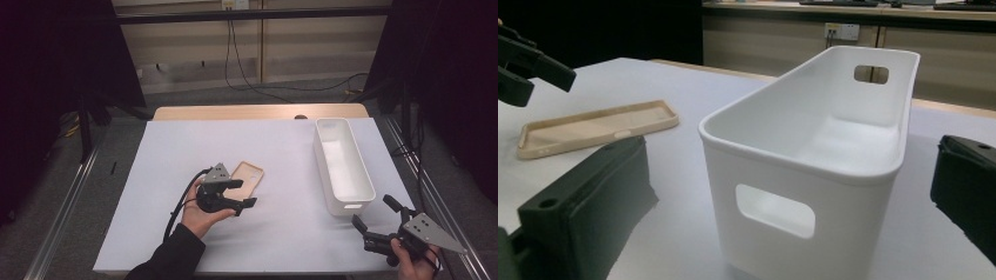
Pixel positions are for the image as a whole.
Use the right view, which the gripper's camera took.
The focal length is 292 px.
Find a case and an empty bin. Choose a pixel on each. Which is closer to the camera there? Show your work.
Case: at (595, 126), depth: about 36.9 cm
Empty bin: at (815, 140), depth: about 32.9 cm
Comparison: 32.9 < 36.9
Closer to the camera: empty bin
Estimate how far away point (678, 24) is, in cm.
150.8
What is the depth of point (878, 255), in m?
0.198
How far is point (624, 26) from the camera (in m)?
1.587
